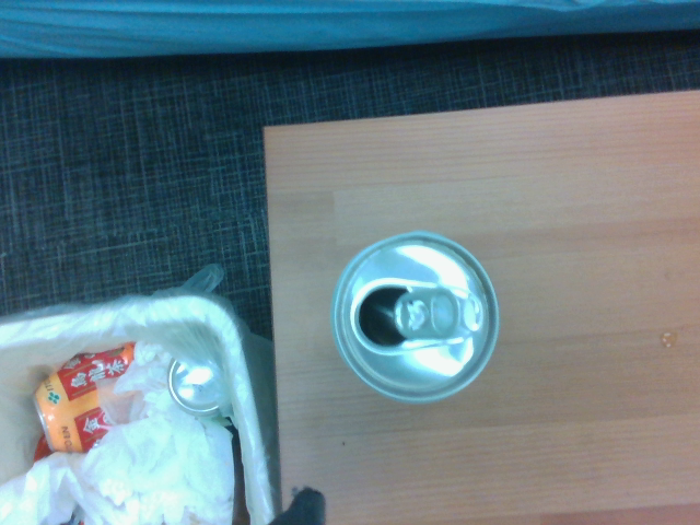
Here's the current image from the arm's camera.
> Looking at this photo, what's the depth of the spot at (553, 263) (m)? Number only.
0.357
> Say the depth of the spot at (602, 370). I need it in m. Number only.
0.350
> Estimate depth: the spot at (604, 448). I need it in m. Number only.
0.345
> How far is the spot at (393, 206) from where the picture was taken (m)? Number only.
0.365
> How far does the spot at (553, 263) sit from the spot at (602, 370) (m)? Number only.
0.061
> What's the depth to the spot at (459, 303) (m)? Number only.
0.215
